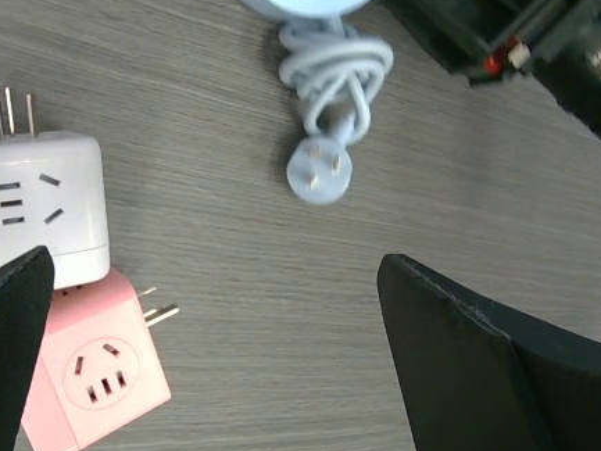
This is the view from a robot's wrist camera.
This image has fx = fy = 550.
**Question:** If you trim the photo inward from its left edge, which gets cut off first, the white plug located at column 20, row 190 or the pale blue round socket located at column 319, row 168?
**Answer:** The white plug

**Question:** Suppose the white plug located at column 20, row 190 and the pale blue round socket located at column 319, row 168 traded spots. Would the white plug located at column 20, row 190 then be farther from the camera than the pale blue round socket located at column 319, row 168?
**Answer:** Yes

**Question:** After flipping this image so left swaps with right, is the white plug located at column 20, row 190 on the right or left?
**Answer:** Right

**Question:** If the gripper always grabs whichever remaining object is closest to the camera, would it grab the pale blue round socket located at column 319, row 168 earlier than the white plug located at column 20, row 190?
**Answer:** No

